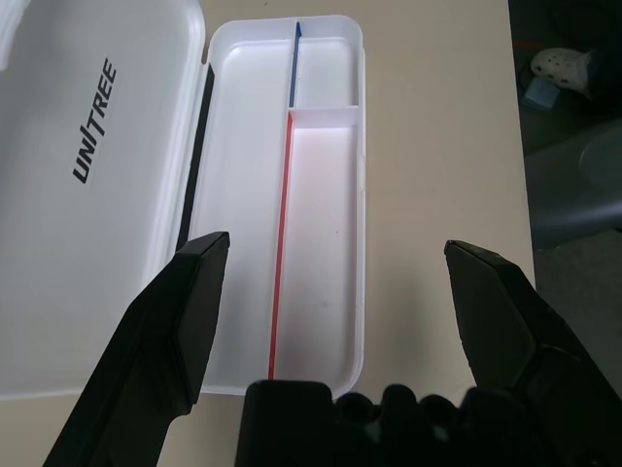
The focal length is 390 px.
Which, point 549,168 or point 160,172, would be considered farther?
point 549,168

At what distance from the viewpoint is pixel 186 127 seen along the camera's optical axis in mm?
193

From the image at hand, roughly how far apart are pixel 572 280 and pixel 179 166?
3.092 feet

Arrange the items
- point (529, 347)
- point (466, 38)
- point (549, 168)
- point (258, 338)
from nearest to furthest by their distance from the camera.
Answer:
point (529, 347)
point (258, 338)
point (466, 38)
point (549, 168)

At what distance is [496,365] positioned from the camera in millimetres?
90

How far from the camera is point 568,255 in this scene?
87.5 centimetres

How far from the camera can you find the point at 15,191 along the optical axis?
11.8 centimetres

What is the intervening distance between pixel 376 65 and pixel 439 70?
0.117 ft

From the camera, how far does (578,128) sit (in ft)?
3.208

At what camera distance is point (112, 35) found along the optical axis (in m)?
0.151

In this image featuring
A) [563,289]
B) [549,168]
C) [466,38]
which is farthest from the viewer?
[563,289]

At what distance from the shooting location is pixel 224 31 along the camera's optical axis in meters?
0.218

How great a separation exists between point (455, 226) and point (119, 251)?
15.2cm

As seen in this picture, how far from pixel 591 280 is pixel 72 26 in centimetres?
102.3

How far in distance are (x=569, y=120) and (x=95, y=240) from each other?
116.4cm

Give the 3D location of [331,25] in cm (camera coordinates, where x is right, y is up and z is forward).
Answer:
(1.1, 12.0, 21.8)

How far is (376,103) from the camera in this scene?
21.3 centimetres

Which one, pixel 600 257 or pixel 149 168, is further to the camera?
pixel 600 257

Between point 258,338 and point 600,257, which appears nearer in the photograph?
point 258,338

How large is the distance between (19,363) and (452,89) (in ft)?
0.751

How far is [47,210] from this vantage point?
0.128 metres

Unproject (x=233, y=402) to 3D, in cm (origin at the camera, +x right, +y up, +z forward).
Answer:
(-3.3, -7.1, 16.5)

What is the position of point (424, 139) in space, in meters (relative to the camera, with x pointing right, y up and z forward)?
(0.060, 0.051, 0.204)
